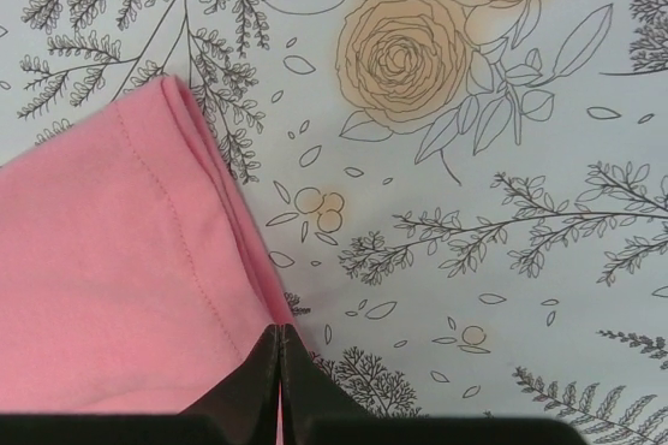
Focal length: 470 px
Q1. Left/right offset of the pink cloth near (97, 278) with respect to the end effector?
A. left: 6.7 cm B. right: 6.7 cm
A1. A

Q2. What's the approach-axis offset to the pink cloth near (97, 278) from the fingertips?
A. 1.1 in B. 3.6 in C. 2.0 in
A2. A

